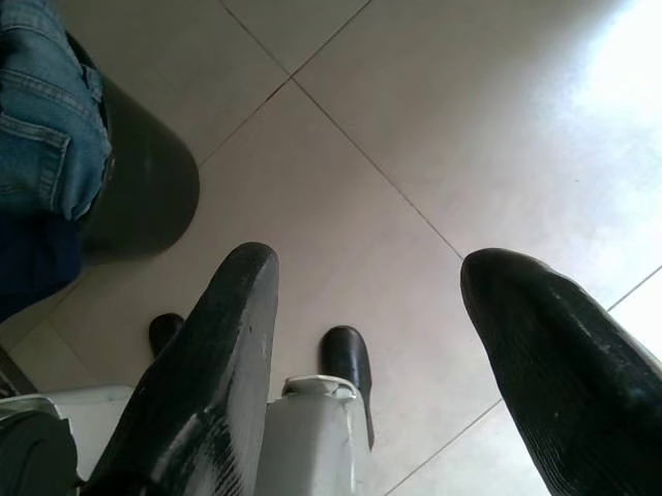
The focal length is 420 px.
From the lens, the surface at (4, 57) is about 0.335m away.
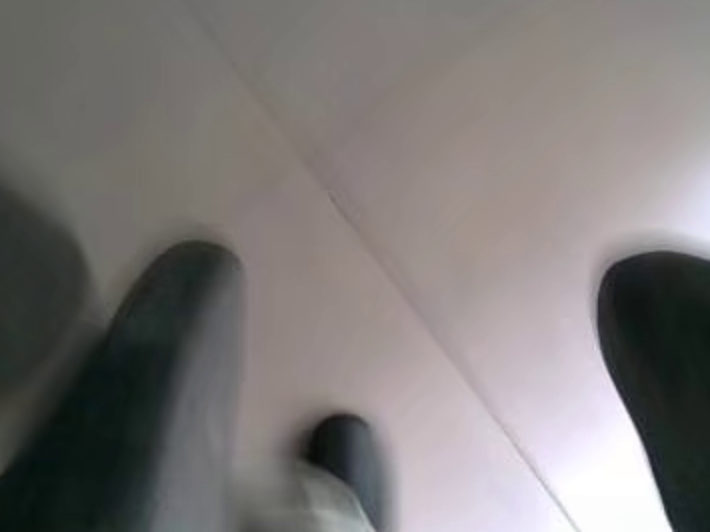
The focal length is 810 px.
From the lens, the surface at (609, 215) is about 0.648m away.
